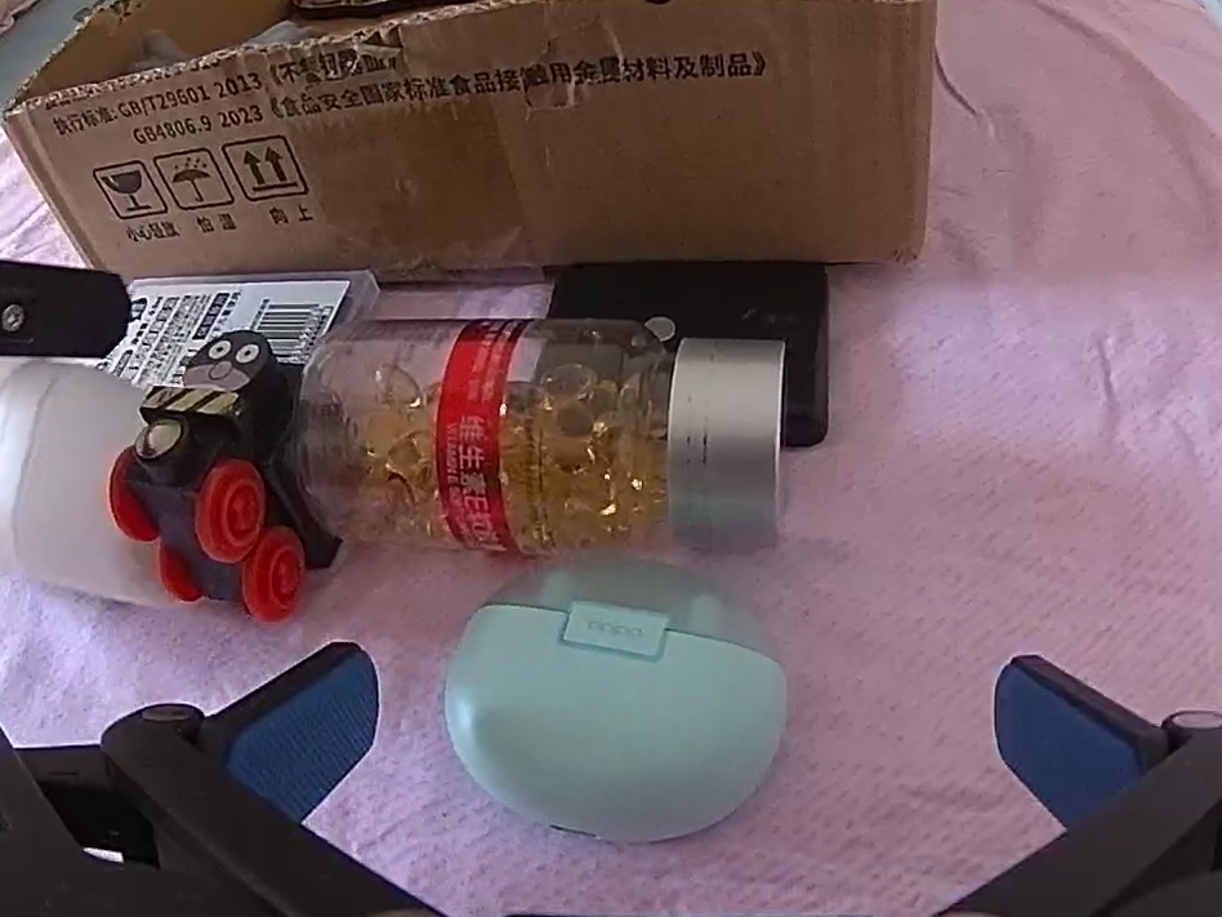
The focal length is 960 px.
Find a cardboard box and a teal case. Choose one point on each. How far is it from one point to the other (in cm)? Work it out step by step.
Cardboard box: pixel (732, 101), depth ≈ 19.8 cm
Teal case: pixel (610, 700), depth ≈ 15.2 cm
Difference in the image plane ≈ 11.7 cm
Depth difference = 19.8 - 15.2 = 4.6 cm
Total distance = √(difference in the image plane² + depth difference²) = √(11.7² + 4.6²) = 12.6 cm
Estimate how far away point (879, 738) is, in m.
0.164
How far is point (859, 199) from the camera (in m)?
0.215
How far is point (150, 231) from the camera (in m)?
0.242
